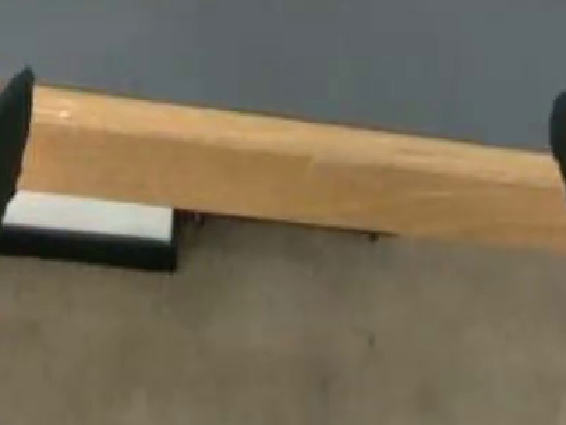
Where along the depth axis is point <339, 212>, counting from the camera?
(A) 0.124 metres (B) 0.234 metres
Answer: (B)
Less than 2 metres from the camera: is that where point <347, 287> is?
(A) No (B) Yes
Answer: (B)
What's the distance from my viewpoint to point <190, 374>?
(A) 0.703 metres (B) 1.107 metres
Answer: (B)
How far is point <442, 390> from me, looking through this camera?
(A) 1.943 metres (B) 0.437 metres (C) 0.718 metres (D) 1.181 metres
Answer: (D)
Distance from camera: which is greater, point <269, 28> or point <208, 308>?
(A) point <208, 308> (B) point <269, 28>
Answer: (A)
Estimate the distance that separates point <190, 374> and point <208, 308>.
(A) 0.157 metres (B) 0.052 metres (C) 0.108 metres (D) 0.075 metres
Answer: (C)
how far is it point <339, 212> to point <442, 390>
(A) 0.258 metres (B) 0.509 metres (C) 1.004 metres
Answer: (C)
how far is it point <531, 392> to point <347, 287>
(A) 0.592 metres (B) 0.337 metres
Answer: (B)
